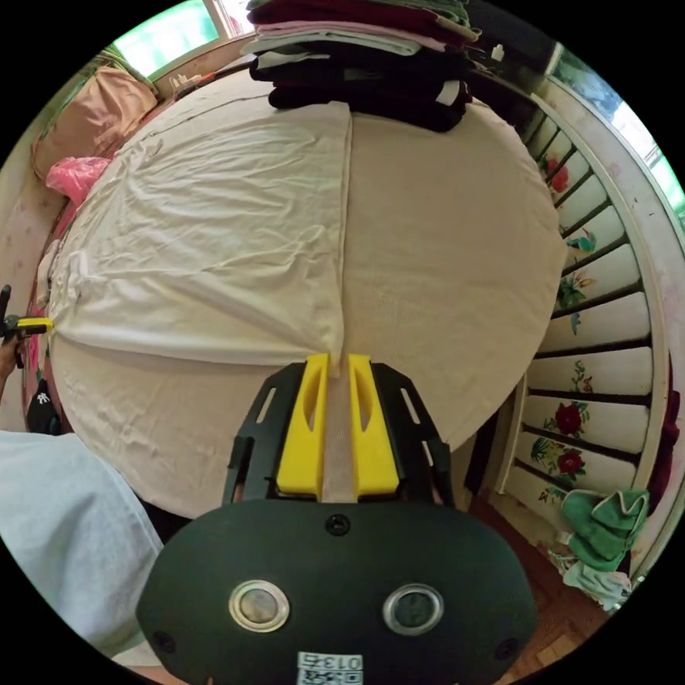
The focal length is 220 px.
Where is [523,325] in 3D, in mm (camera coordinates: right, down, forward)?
(208, -23, 199)

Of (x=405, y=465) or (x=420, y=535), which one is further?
(x=405, y=465)

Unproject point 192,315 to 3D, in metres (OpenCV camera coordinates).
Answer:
(-0.168, -0.034, 0.209)

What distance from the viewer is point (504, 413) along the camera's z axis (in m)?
0.79

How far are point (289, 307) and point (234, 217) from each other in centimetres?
14.5

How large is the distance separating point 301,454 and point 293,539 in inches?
1.15

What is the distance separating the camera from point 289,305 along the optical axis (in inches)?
8.08

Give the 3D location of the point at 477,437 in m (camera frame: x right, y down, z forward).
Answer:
(0.720, 0.484, 0.937)

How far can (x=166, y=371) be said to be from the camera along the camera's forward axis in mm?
203

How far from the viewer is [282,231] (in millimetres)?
217

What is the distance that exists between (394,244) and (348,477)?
0.24 metres

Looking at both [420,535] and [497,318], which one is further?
[497,318]

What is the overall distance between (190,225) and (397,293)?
28.2 centimetres

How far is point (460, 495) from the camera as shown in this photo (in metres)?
0.91

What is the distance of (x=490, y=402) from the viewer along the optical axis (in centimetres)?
19.0

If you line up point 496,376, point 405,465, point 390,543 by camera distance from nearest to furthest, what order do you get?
point 390,543, point 405,465, point 496,376

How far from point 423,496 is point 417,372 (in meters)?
0.15

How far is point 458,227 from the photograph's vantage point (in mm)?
216

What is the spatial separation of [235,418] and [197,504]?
0.14 meters

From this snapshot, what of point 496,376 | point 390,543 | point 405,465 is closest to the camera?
point 390,543

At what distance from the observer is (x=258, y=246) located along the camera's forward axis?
0.22m

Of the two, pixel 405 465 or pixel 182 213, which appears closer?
pixel 405 465

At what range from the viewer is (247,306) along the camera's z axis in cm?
20.7
